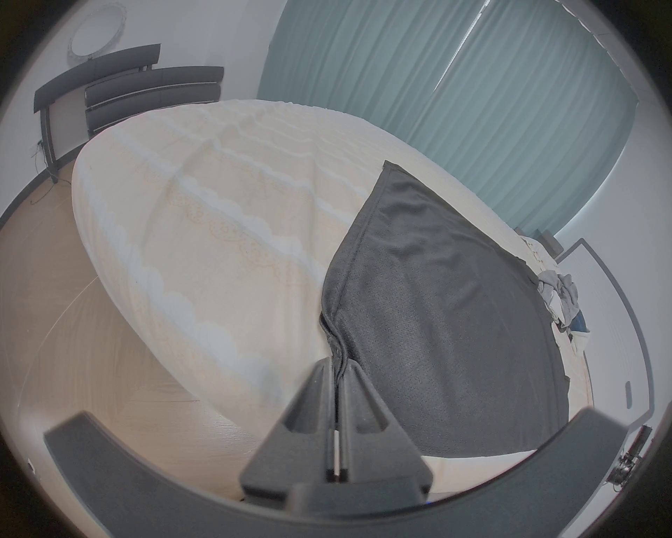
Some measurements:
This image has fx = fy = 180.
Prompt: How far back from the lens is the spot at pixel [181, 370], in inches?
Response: Maybe 3.0 inches.

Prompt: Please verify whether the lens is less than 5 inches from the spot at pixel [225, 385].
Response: yes

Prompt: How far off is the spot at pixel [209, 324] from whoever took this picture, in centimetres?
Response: It's 8.3 centimetres away.

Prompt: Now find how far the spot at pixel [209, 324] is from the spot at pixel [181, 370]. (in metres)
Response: Roughly 0.036 metres.

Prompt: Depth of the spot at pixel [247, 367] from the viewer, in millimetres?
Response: Roughly 80 millimetres from the viewpoint.

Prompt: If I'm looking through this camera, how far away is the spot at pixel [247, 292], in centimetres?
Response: Approximately 9.8 centimetres.

